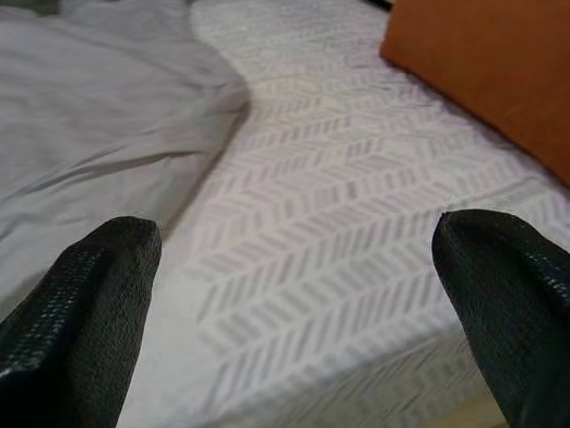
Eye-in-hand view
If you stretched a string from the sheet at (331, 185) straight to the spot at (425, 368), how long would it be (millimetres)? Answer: 221 mm
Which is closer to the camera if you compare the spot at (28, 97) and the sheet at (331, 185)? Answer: The sheet at (331, 185)
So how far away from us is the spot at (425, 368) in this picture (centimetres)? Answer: 43.3 cm
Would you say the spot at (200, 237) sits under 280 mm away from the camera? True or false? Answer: False
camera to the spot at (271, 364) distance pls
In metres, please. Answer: 0.377 m
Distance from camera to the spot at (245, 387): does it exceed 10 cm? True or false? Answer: True
